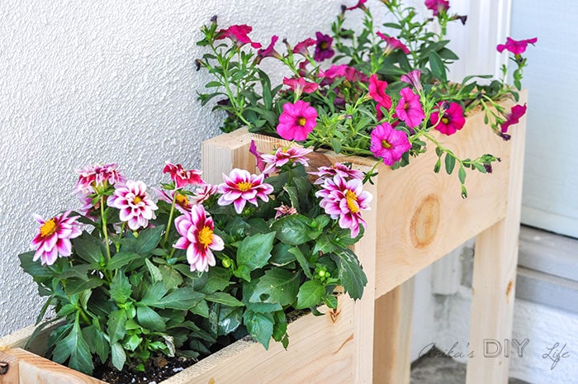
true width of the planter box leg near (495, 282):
7cm
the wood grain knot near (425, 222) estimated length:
8cm
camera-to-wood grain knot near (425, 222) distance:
185cm
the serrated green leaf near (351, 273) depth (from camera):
149cm
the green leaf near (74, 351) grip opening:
4cm
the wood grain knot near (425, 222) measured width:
4cm
